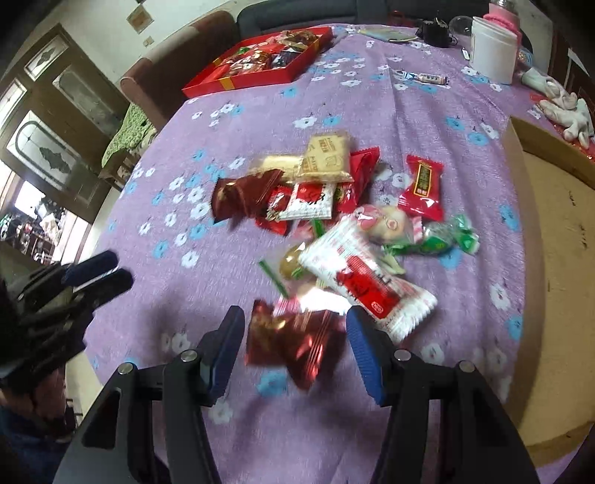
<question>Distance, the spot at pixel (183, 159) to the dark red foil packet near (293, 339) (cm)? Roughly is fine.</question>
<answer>30</answer>
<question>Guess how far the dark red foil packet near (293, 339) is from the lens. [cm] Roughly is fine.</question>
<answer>13</answer>
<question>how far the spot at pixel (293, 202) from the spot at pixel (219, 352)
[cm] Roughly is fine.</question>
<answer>12</answer>
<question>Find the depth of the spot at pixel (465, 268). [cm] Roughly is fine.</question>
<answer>13</answer>
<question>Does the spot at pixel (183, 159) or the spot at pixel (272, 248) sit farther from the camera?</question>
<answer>spot at pixel (183, 159)</answer>
